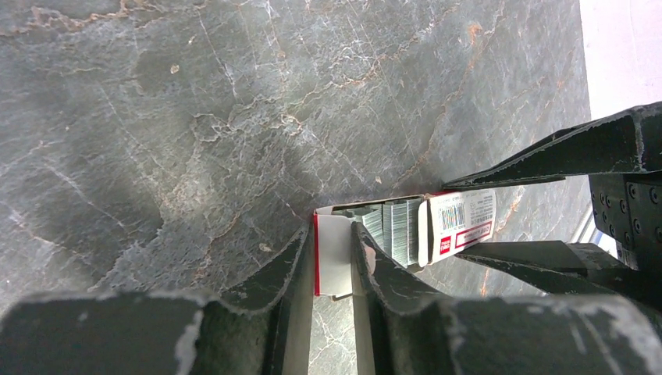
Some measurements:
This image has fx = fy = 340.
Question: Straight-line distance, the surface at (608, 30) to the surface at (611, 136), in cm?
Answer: About 41.2 centimeters

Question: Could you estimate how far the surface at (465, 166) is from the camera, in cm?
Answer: About 23.8 centimeters

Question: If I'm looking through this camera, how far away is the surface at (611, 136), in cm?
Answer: About 12.0 centimeters

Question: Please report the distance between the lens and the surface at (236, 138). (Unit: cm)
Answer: About 13.0 centimeters

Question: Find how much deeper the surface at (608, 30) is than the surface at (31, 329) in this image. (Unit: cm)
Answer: About 37.8 centimeters

